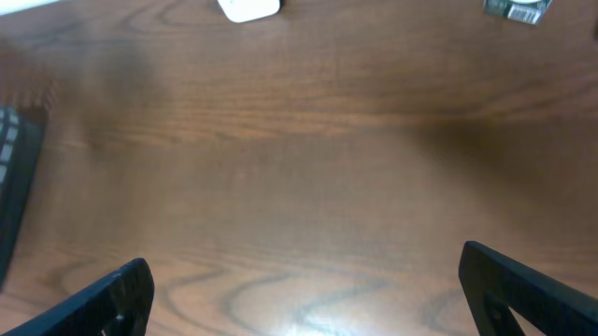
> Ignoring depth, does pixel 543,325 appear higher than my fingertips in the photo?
No.
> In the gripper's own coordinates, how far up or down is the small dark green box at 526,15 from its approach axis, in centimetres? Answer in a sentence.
In the gripper's own frame, the vertical correction needed to align with the small dark green box at 526,15 is 8.7 centimetres up.
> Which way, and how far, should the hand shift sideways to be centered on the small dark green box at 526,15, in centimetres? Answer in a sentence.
To be in line with the small dark green box at 526,15, the fingertips should slide 27.0 centimetres to the right.
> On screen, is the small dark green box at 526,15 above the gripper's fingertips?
Yes.
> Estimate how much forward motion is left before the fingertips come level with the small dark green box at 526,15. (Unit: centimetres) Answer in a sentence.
Projected onto the approach axis, the distance from the fingertips to the small dark green box at 526,15 comes to 32.7 centimetres.
